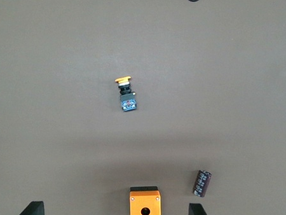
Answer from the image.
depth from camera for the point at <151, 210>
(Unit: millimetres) About 570 millimetres.
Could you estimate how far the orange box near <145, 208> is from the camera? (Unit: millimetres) I'd estimate 575 millimetres.
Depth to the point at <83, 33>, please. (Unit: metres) Roughly 0.60 metres.
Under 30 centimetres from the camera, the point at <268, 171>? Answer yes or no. no
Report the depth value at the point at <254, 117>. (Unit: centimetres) 63 centimetres, roughly.
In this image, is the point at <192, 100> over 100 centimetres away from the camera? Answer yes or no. no
